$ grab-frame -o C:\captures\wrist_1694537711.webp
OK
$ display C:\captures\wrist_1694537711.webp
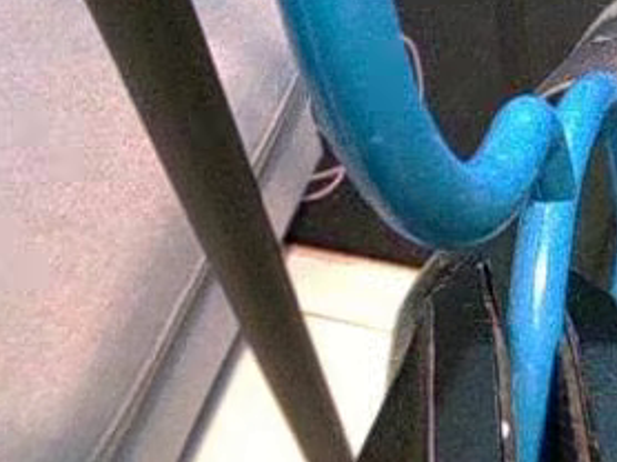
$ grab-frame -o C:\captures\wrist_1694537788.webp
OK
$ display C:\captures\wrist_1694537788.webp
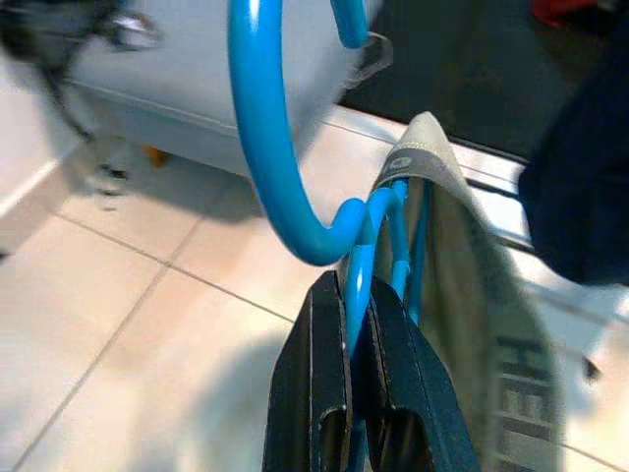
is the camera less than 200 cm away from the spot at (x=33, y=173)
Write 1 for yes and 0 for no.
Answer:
1
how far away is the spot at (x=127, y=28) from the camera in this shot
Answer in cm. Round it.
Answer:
71 cm
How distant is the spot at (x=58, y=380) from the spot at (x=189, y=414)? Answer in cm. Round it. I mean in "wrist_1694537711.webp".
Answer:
19 cm
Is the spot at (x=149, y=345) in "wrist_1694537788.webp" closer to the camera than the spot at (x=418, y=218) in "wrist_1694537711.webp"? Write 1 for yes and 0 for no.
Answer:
0
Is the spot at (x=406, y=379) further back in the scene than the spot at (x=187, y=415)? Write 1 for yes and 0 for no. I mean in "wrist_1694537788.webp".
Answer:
0
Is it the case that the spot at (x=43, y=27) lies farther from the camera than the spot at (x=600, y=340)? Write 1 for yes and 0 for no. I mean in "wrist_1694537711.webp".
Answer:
1
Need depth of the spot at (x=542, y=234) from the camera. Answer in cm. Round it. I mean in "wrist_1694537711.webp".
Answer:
8 cm
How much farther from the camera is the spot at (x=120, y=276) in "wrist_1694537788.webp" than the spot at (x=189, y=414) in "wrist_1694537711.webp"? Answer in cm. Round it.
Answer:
13 cm
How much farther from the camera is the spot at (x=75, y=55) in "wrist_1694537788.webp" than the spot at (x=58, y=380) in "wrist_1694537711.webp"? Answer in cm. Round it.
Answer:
16 cm
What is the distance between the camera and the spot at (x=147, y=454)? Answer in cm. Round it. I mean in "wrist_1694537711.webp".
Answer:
67 cm
